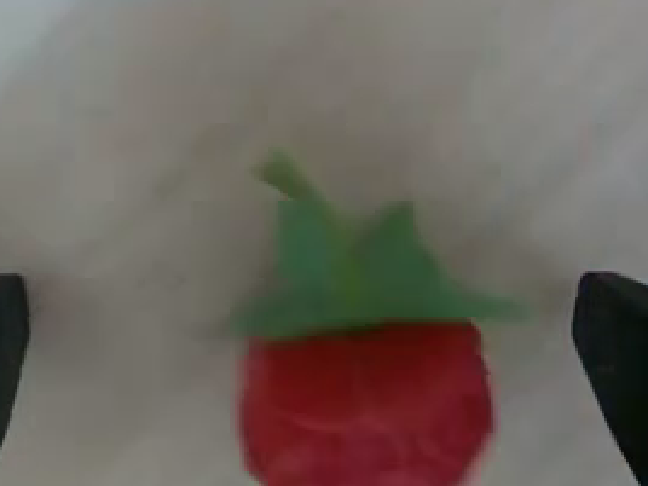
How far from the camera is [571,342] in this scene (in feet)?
0.394

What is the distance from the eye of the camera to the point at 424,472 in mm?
91

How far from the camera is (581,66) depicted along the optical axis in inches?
4.39

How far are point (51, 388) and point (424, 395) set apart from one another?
5.5 centimetres

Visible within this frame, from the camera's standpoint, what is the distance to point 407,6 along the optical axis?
107 millimetres

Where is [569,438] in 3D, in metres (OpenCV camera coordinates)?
(0.036, 0.029, 0.123)

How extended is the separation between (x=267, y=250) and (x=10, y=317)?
0.036 metres

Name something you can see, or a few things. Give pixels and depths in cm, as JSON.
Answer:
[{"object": "small red strawberry", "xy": [368, 409], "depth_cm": 8.8}]

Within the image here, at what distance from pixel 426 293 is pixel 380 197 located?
15mm

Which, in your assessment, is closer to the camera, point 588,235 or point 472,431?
point 472,431

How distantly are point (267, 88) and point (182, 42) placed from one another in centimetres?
1.3

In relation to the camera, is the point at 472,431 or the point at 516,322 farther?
the point at 516,322

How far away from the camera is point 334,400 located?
9.0 centimetres

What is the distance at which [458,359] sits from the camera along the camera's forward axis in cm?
9.3

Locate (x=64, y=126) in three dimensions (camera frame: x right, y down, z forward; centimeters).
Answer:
(-3.6, -1.6, 10.4)

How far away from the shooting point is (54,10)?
10.0cm

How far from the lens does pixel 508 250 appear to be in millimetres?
116
